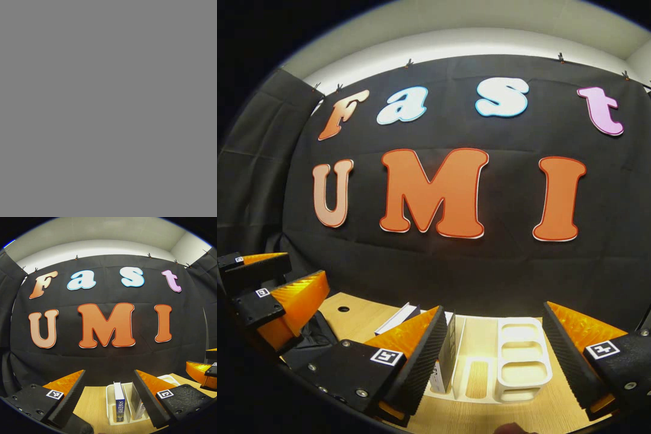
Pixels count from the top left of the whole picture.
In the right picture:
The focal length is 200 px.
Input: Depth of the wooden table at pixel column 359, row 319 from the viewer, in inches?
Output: I'd estimate 24.2 inches.
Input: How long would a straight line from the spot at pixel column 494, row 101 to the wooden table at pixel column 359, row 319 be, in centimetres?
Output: Close to 99.9 centimetres.
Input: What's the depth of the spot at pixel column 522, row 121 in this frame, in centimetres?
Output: The depth is 48.1 centimetres.
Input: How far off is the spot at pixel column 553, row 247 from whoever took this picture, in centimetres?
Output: The depth is 50.1 centimetres.
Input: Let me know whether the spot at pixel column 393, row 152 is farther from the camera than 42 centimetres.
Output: yes
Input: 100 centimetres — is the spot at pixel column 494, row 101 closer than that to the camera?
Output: yes
